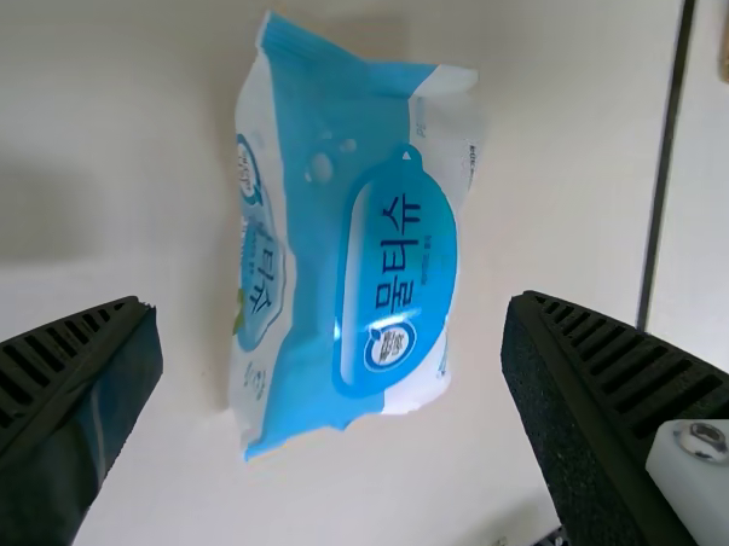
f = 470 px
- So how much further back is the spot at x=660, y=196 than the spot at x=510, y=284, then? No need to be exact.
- 63 mm.
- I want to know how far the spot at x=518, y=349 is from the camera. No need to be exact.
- 106 mm.
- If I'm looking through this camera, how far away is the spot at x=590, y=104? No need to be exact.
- 244 mm.
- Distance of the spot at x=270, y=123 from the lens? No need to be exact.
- 116 mm.
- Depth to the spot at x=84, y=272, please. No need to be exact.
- 144 mm.
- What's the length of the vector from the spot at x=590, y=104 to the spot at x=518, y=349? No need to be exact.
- 193 mm.
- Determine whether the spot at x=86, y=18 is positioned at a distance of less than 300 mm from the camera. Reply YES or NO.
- YES.
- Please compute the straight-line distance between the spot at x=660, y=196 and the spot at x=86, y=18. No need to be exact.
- 328 mm.
